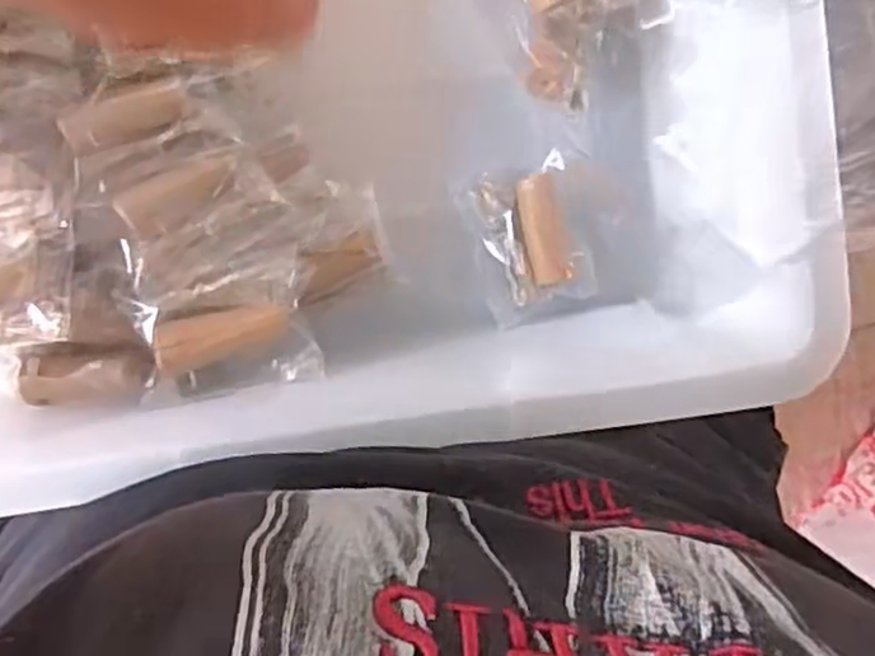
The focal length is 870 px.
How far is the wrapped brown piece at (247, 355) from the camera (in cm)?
35.4
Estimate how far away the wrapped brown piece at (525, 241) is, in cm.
40.4
